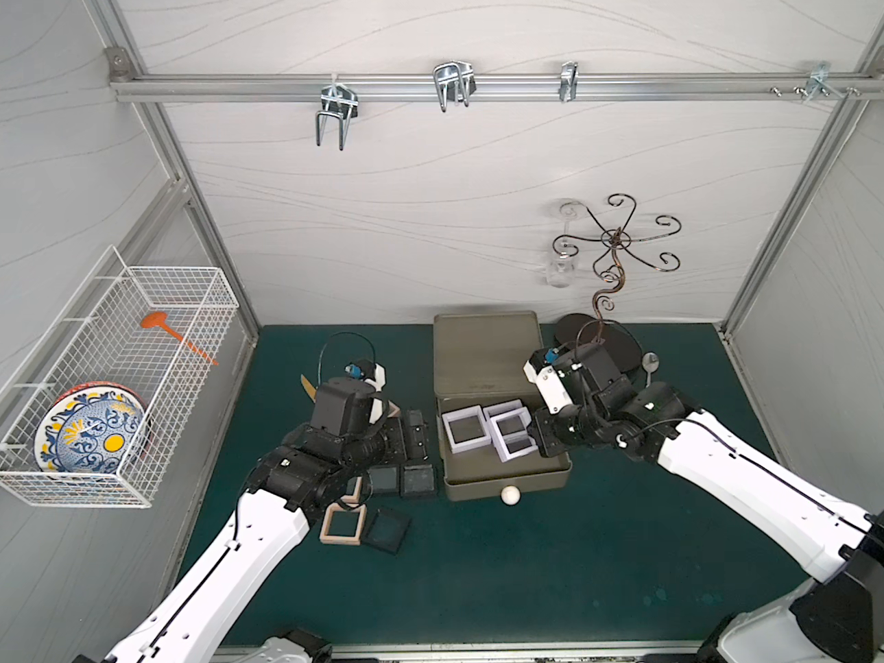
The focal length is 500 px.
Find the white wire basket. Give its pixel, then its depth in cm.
(100, 408), 63.3 cm
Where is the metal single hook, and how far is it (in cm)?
(568, 81), 80.3 cm
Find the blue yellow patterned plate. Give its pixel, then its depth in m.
(88, 426), 0.634 m
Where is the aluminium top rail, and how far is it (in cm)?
(567, 83), 80.0 cm
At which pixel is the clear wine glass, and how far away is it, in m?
(566, 212), 0.974 m
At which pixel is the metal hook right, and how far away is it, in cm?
(819, 77), 78.0 cm
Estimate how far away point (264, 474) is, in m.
0.521
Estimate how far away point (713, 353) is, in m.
1.208
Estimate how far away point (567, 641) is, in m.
0.811
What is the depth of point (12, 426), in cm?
57.8
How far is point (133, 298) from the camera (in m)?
0.785
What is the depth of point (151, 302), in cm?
81.8
